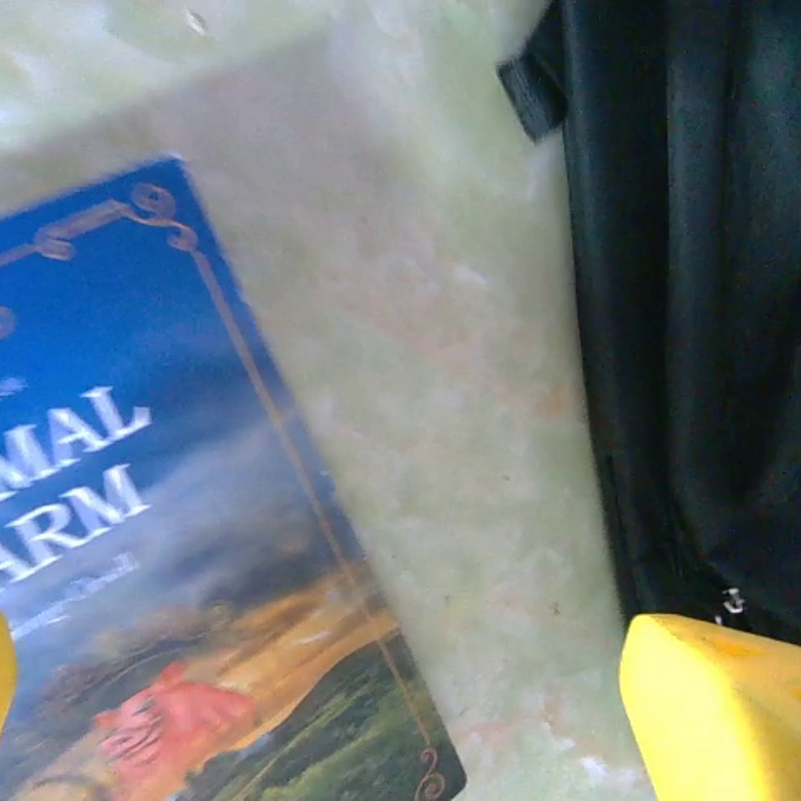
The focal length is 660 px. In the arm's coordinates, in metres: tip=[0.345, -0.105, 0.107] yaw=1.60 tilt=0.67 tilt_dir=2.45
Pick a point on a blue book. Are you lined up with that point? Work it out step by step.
Blue book: pixel (77, 551)
Going straight down, the gripper lands at: (173, 509)
Error right in the image ~ -0.023 m
Error up in the image ~ -0.008 m
Image right, in the arm's axes = (cos(yaw), sin(yaw)) = (cos(1.60), sin(1.60)) = (-0.029, 1.000)
Image up, in the arm's axes = (-sin(yaw), cos(yaw)) = (-1.000, -0.029)
Move = error right * image right + error up * image up = -0.023 * (-0.029, 1.000) + (-0.008) * (-1.000, -0.029) = (0.009, -0.023) m
Target = tip + move = (0.345, -0.105) + (0.009, -0.023) = (0.354, -0.128) m
Length of the move = sqrt(0.009**2 + (-0.023)**2) = 0.025 m
Lined up (within 0.02 m)? 0.025 >= 0.02, so no
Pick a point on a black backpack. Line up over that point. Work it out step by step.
Black backpack: pixel (726, 301)
Going straight down, the gripper lands at: (173, 509)
Error right in the image ~ 0.167 m
Error up in the image ~ 0.060 m
Image right, in the arm's axes = (cos(yaw), sin(yaw)) = (cos(1.60), sin(1.60)) = (-0.029, 1.000)
Image up, in the arm's axes = (-sin(yaw), cos(yaw)) = (-1.000, -0.029)
Move = error right * image right + error up * image up = 0.167 * (-0.029, 1.000) + 0.060 * (-1.000, -0.029) = (-0.065, 0.165) m
Target = tip + move = (0.345, -0.105) + (-0.065, 0.165) = (0.280, 0.060) m
Length of the move = sqrt((-0.065)**2 + 0.165**2) = 0.177 m
Lined up before moving (within 0.02 m)? 0.177 >= 0.02, so no
